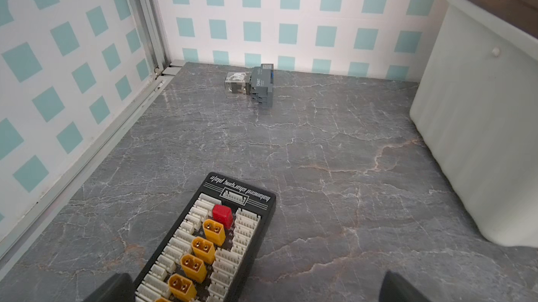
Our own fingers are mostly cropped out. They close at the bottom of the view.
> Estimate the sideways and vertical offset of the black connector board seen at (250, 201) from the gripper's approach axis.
0.1 inches to the left, then 2.0 inches down
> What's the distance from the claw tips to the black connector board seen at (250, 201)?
4.8 inches
